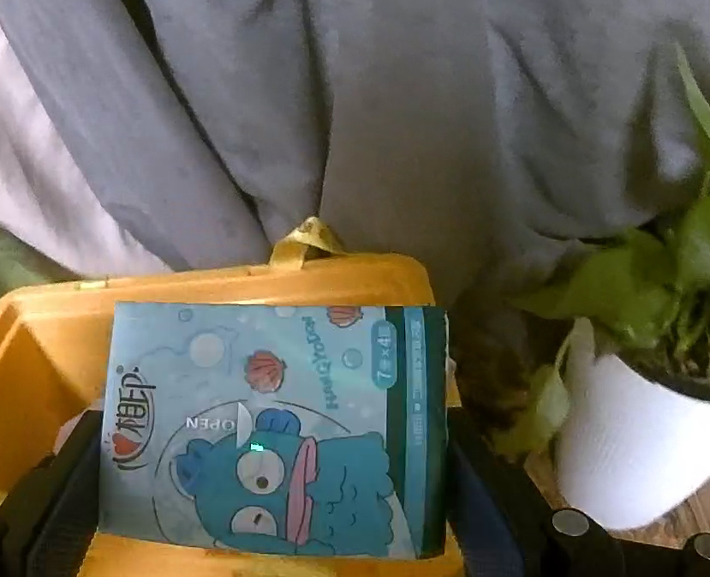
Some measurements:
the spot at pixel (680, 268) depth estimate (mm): 197
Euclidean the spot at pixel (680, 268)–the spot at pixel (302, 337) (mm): 179
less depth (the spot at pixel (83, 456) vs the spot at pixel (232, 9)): spot at pixel (83, 456)
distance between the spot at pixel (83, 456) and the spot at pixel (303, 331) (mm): 49
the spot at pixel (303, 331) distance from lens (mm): 103
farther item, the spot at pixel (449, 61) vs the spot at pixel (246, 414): spot at pixel (449, 61)
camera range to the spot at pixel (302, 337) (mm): 103
